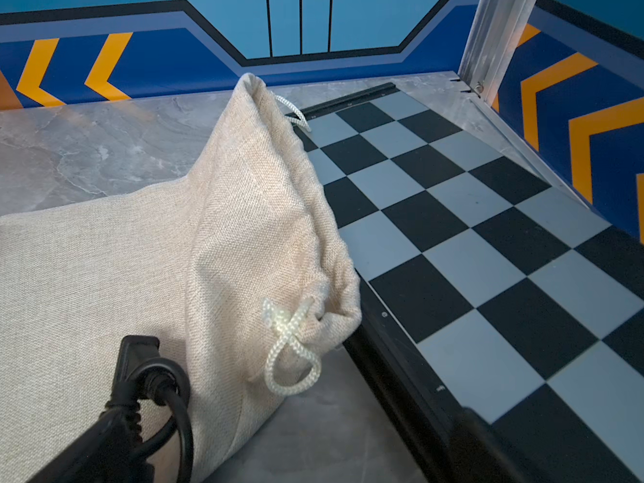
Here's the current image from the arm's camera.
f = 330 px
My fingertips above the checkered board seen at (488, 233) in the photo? no
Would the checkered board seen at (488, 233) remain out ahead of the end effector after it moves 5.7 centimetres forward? yes
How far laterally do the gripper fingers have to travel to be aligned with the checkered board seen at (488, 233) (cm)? right 11.1
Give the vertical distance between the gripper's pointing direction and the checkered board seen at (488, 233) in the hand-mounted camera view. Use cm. up 1.0
